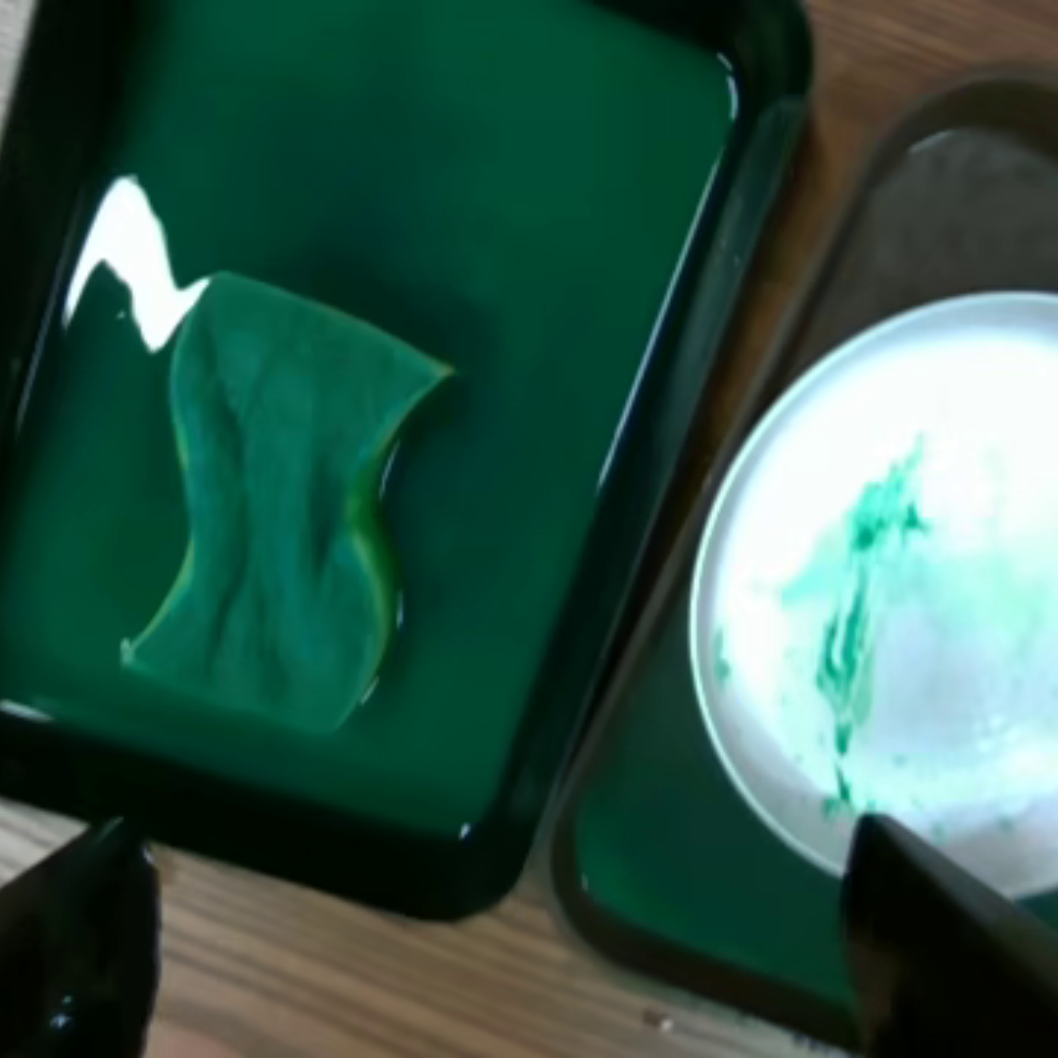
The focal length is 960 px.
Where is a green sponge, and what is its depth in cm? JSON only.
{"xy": [295, 383], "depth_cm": 25.2}
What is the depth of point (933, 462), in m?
0.293
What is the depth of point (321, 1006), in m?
0.315
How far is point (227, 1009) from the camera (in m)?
0.314
